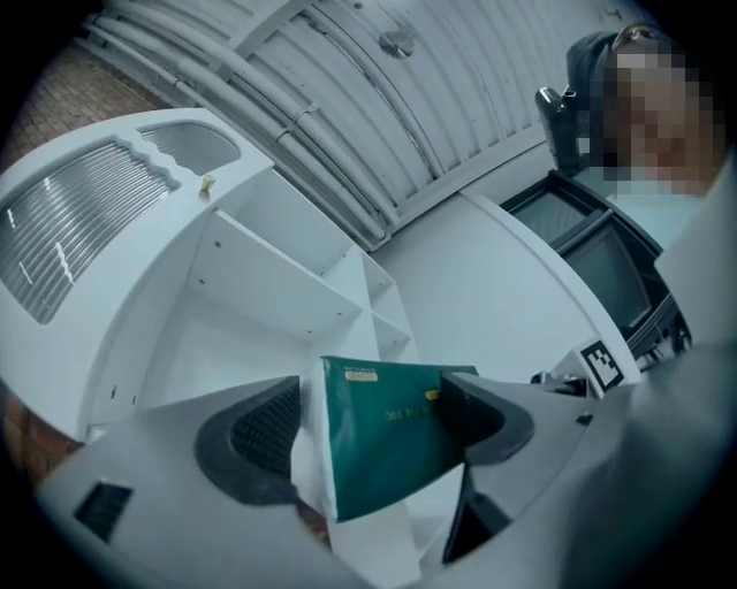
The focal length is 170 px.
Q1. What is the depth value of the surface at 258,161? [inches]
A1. 13.9 inches

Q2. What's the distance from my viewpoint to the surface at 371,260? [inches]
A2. 30.4 inches

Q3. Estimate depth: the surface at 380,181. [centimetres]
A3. 146.3 centimetres

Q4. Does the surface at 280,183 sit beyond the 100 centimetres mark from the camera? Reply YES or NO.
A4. NO

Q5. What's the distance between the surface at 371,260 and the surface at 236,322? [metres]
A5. 0.572 metres

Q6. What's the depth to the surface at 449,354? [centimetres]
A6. 86.9 centimetres

